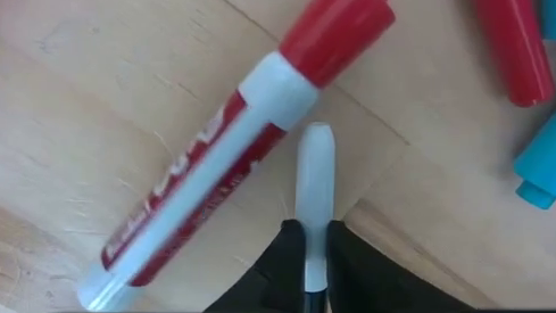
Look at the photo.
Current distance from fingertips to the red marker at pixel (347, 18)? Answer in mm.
60 mm
